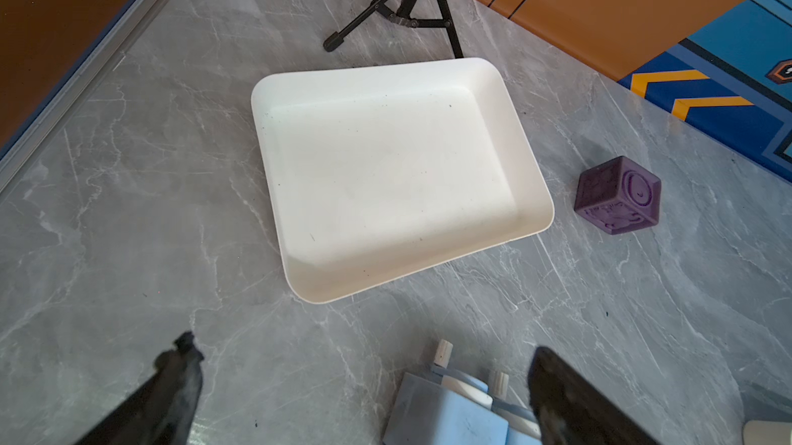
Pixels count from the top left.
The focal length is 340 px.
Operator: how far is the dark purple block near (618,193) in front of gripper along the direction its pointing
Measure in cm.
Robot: The forward distance from the fingertips along the approach axis to the dark purple block near (618,193) is 25.0 cm.
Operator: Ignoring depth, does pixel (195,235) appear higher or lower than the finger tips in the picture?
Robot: Pixel (195,235) is higher in the picture.
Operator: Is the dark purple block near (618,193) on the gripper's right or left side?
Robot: In the photo, the dark purple block near (618,193) is found to the right of the gripper.
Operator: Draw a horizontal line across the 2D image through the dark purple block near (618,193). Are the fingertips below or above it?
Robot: The fingertips appear below the dark purple block near (618,193) in the 2D image.
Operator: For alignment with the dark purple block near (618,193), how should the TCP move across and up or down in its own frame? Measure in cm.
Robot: To line the gripper up with the dark purple block near (618,193) in its own frame, it should move 26.5 cm to the right and 9.1 cm down.
